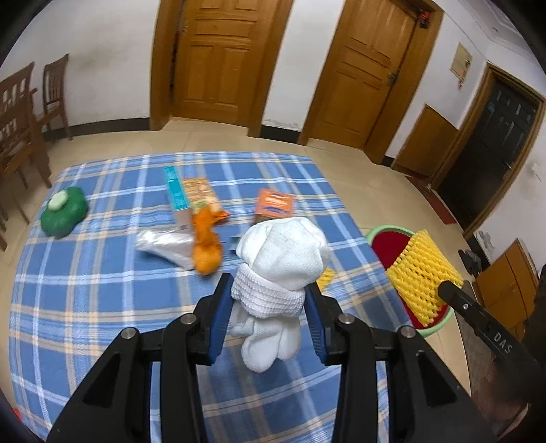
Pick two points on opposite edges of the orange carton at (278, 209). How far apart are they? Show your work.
Actual size ≈ 4.6 cm
Endpoints: (255, 205), (293, 212)
Apparent size = √((293 - 255)² + (212 - 205)²) = 39 px
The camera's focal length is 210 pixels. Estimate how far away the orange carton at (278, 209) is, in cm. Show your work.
Distance from the camera = focal length · actual size / apparent size = 210 · 4.6 / 39 = 24.8 cm
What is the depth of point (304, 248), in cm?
9.9
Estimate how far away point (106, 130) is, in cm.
138.0
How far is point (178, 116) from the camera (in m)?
1.733
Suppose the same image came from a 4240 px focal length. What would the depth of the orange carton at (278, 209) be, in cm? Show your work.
Distance from the camera = focal length · actual size / apparent size = 4240 · 4.6 / 39 = 500.1 cm
